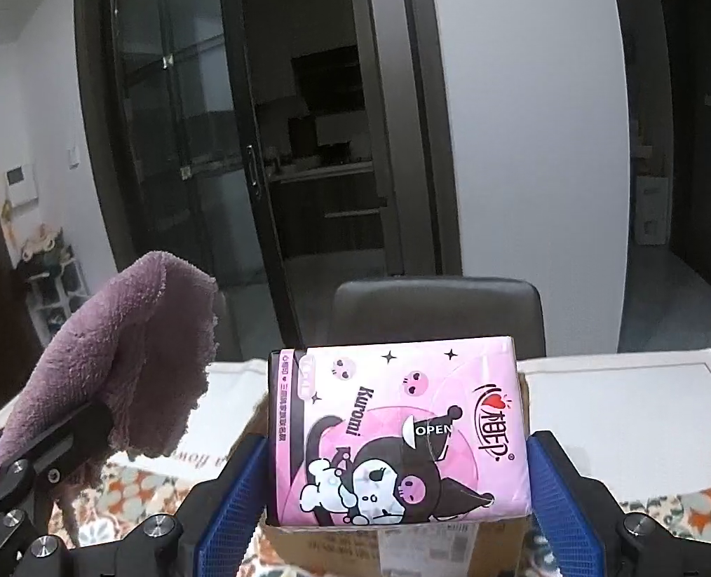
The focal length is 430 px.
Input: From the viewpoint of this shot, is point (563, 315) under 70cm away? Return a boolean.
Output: False
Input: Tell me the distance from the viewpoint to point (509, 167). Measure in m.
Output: 1.270m
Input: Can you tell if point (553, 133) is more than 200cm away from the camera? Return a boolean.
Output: False
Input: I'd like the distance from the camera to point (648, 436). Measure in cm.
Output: 41.7cm
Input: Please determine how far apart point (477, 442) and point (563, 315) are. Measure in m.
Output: 1.483m
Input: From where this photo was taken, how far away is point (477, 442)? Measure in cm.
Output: 10.6cm
